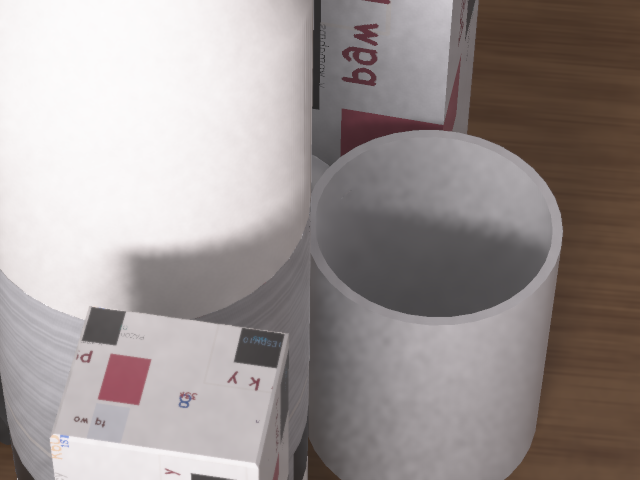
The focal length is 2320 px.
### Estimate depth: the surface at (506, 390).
70.1 centimetres

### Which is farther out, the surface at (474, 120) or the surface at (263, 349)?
The surface at (474, 120)

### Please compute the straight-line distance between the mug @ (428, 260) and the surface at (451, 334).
9.1 centimetres

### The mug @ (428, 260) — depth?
75.7 centimetres

